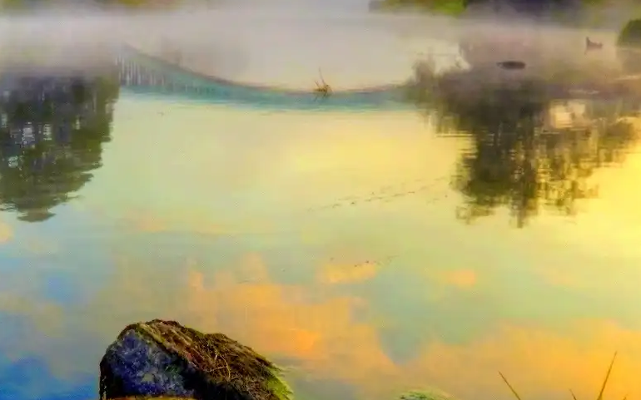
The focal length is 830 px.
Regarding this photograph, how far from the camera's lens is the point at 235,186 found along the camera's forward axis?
535 inches

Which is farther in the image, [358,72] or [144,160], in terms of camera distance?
[358,72]

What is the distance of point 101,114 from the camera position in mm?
21387

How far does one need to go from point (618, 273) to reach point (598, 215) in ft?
9.11

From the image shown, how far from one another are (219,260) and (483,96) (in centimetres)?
1912

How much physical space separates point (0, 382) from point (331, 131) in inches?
551

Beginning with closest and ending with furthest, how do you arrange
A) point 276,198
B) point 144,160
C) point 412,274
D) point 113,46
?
point 412,274, point 276,198, point 144,160, point 113,46

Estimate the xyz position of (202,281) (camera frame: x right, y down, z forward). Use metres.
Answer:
(-1.28, 0.88, 8.91)

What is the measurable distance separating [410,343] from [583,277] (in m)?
2.80

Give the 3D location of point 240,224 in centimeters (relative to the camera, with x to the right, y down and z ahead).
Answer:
(-109, 34, 1125)

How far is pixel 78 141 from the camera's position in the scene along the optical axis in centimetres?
1726

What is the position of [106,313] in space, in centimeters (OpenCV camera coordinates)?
(-207, 110, 782)

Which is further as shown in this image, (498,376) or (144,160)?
(144,160)

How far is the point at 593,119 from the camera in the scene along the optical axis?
74.4ft

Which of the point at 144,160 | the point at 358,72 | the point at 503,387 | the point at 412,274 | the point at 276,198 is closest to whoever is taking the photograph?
the point at 503,387

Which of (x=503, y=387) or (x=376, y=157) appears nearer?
(x=503, y=387)

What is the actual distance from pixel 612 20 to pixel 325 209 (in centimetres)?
6182

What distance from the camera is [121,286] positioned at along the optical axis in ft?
28.2

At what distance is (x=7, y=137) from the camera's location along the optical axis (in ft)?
56.7

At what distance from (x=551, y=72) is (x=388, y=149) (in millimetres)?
20548

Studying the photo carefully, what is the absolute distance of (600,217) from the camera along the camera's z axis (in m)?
12.5

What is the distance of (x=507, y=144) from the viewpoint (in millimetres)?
18768

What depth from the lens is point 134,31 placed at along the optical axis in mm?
71587
